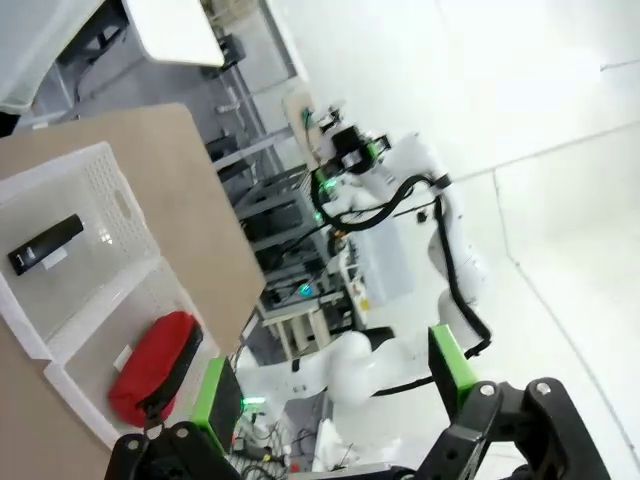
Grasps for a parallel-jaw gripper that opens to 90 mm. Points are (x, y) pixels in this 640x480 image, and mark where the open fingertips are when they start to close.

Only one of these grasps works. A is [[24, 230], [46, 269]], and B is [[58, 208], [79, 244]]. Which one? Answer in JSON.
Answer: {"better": "A", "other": "off_balance"}

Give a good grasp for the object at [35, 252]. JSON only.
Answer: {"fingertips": [[32, 230], [49, 262]]}

